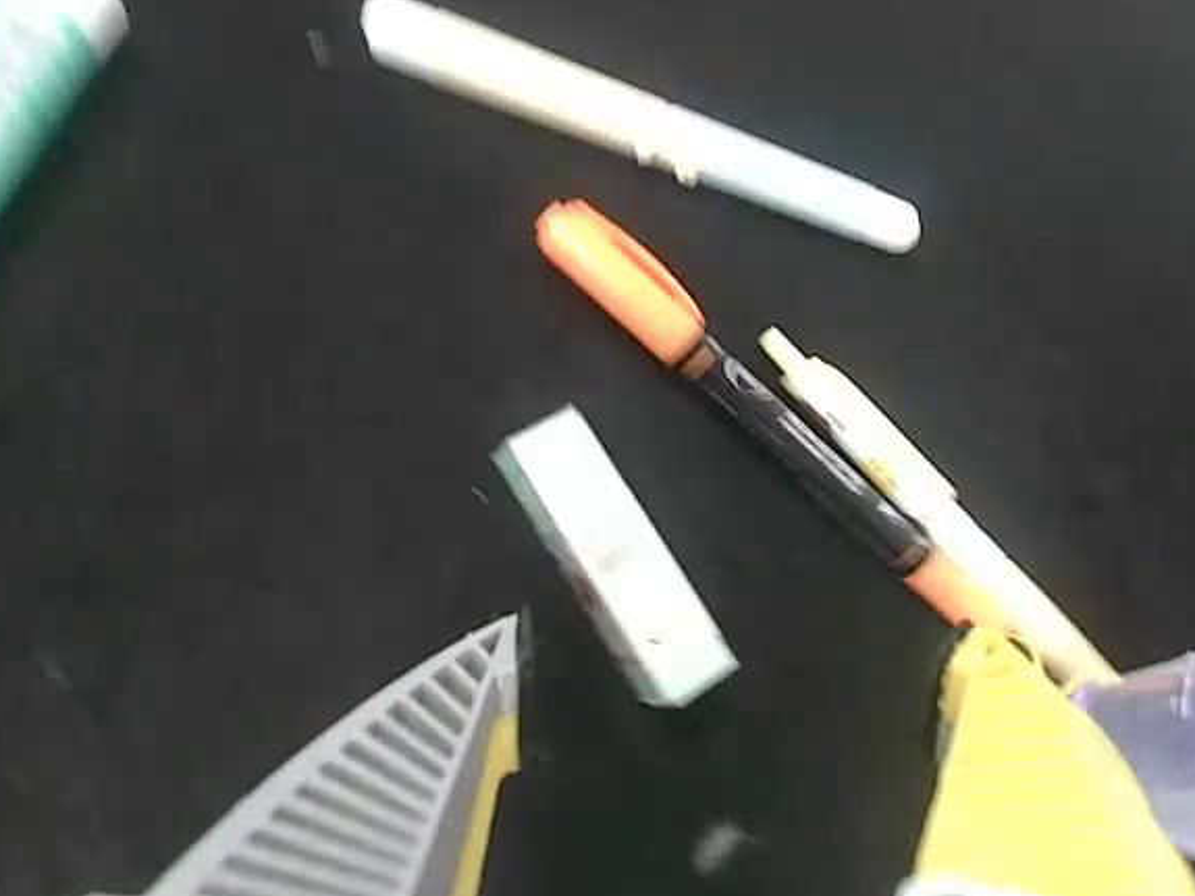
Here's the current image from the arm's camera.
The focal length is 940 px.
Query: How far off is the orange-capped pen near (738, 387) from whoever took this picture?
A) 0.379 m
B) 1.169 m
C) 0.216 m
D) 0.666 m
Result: C
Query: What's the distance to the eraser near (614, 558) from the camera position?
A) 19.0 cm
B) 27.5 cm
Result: A
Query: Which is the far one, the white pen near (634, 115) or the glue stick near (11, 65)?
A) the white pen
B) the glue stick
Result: A
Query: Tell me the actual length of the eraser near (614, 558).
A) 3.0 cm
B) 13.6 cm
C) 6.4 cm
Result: C
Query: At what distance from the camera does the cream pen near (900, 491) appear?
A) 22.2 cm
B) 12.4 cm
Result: A
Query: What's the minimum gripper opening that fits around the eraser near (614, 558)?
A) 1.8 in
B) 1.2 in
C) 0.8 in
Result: C
